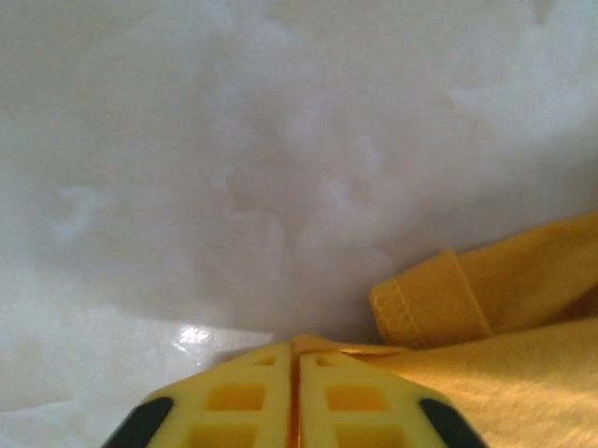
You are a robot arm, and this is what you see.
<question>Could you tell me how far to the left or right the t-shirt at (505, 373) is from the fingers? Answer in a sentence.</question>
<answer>Centering the tool tip on the t-shirt at (505, 373) calls for a sideways translation of 0.049 metres right.</answer>
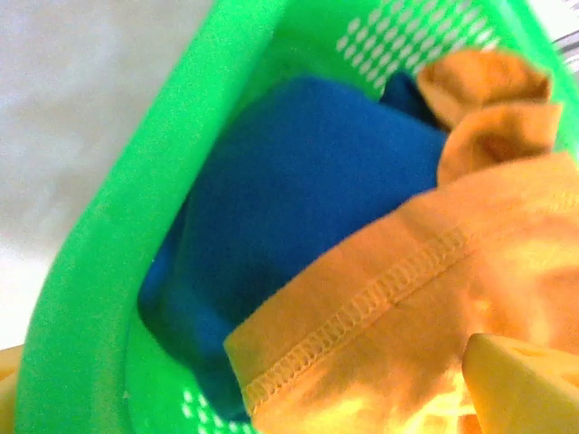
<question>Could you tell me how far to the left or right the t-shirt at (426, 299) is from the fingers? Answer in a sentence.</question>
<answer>Centering the tool tip on the t-shirt at (426, 299) calls for a sideways translation of 0.042 metres right.</answer>
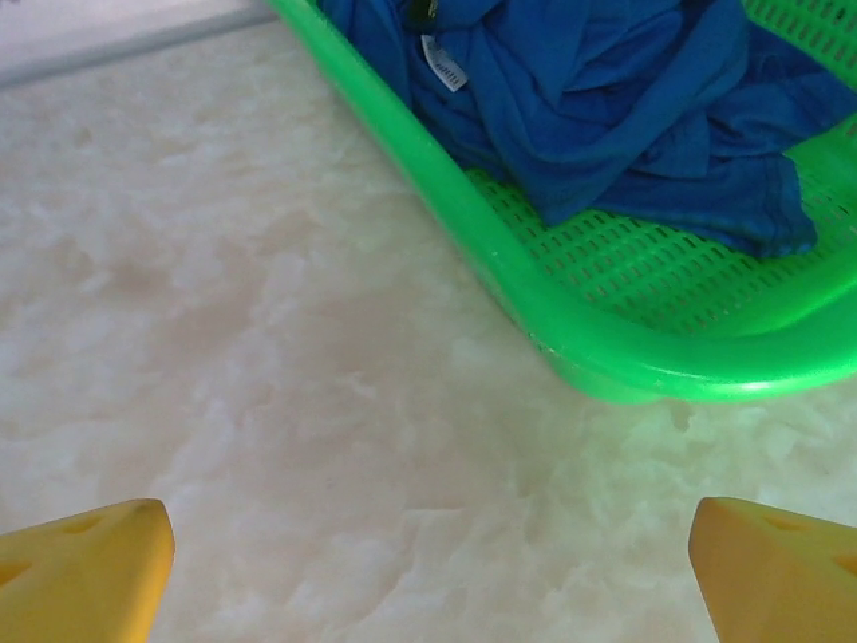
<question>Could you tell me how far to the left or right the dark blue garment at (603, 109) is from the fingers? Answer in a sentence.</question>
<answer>Centering the tool tip on the dark blue garment at (603, 109) calls for a sideways translation of 0.084 metres right.</answer>
